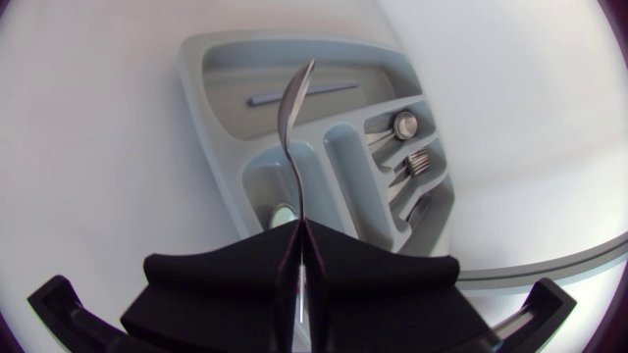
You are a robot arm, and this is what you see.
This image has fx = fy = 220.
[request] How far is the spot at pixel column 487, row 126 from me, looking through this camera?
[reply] The depth is 17.5 inches.
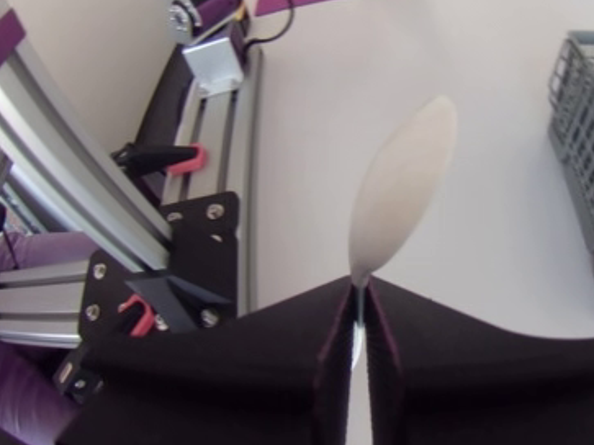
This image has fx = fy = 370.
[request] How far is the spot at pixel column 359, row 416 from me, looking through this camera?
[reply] The depth is 9.1 inches.
